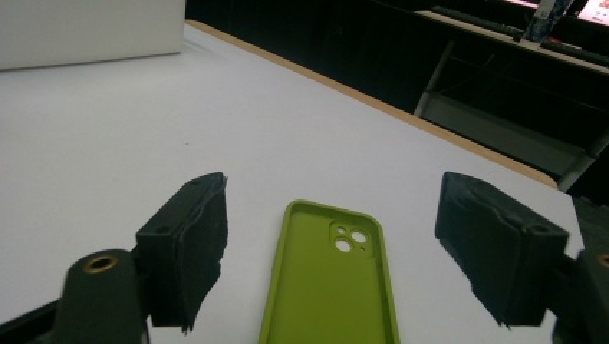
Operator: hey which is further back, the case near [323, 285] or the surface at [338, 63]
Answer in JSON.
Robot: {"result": "surface at [338, 63]"}
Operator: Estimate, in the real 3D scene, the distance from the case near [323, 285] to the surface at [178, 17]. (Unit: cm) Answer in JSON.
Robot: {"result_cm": 42.4}
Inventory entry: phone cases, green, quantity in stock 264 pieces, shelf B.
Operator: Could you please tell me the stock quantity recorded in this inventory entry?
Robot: The recorded stock quantity is 264 pieces.
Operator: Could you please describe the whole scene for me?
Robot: A green phone case lies on a white tabletop between two dark gripper fingers. A pale box-like object stands at the upper left, and the table has a light wood-coloured edge. Beyond it is a dark area with another desk and parts of lit screens at the upper right.
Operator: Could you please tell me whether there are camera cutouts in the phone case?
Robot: Yes, the phone case has cutouts for the camera near its top corner.
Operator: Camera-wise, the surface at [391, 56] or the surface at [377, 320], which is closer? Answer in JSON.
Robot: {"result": "surface at [377, 320]"}
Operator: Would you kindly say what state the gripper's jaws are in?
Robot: Open, spread apart
